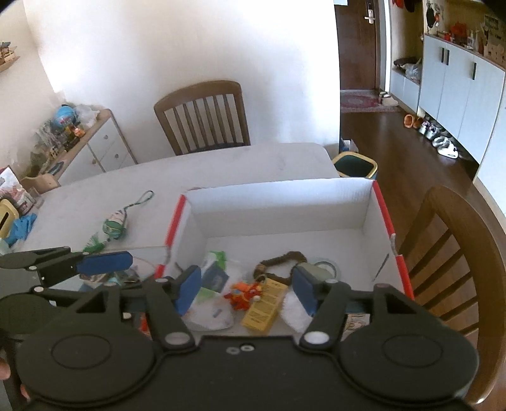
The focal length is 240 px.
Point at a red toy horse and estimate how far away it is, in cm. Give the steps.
Pixel: (243, 292)
Opposite edges: (232, 284), (251, 300)
Size in the image = √((251 − 232)² + (300 − 284)²) = 25 px
Real size ≈ 3.3 cm
Distance from the camera = focal length × real size / size in the image = 240 × 3.3 / 25 = 31.7 cm
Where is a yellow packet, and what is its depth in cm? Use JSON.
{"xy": [264, 303], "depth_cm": 29.0}
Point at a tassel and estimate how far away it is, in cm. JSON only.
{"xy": [115, 226], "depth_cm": 44.3}
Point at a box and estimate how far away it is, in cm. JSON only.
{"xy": [300, 208], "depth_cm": 35.2}
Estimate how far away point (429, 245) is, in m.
1.017
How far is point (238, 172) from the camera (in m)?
0.531
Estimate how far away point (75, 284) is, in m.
0.405
